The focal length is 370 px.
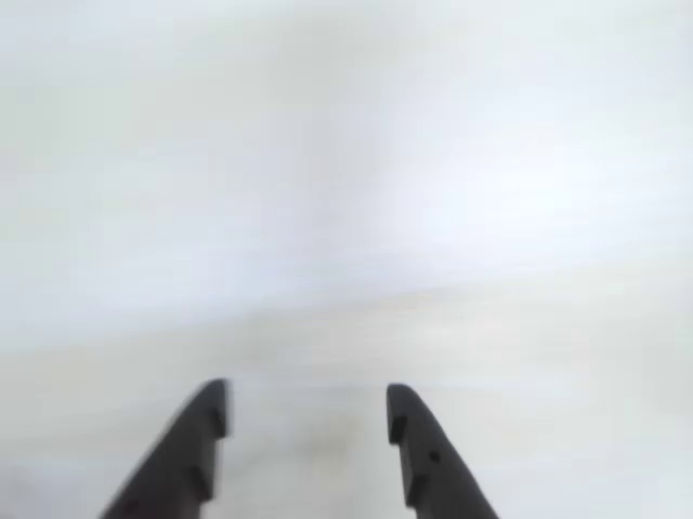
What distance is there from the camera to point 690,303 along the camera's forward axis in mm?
144

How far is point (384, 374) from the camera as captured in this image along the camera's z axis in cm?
15.4

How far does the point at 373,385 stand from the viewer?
154 mm

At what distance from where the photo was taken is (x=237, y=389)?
157 millimetres
